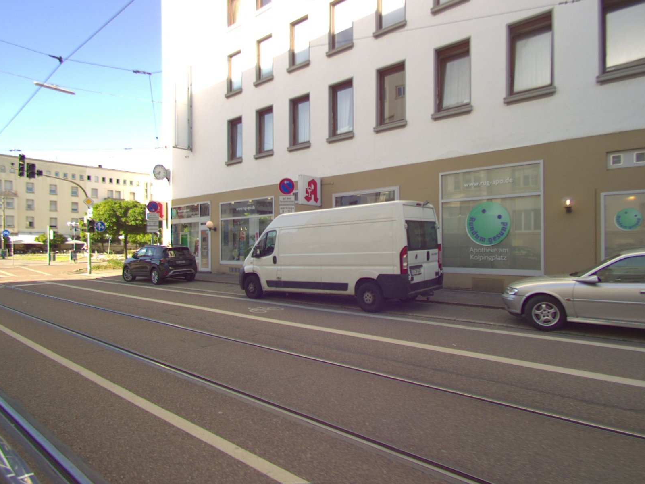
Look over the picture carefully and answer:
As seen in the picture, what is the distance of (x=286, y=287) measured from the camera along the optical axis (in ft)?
35.4

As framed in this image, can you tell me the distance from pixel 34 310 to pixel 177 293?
14.6 feet

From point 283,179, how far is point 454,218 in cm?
596

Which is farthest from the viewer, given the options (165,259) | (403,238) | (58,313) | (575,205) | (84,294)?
(165,259)

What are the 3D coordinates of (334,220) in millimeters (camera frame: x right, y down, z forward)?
(293, -510, 9873)

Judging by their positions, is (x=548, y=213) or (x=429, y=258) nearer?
(x=429, y=258)

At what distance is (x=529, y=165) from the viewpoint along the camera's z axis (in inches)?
428

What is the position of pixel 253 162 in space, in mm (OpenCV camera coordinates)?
(-3118, -3481, 17966)

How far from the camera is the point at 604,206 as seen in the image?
31.9ft

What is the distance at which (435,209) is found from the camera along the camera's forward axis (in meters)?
10.1

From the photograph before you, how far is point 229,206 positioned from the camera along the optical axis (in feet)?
65.8

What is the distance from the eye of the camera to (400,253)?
28.6 feet

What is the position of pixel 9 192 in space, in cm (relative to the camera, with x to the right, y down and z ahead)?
(-5938, -901, 7476)

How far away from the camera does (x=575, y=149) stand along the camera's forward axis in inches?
400

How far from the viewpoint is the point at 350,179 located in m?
14.6

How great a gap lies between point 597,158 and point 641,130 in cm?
98

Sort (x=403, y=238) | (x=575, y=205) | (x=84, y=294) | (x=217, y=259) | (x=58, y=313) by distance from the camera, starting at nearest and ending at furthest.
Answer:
(x=403, y=238) → (x=58, y=313) → (x=575, y=205) → (x=84, y=294) → (x=217, y=259)

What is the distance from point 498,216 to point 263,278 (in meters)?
6.78

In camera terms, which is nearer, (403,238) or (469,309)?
(403,238)

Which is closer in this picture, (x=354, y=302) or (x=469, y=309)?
(x=469, y=309)

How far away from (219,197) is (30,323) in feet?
39.9

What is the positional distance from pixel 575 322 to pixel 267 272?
727 centimetres

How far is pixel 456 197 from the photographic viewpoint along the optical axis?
12.1 meters
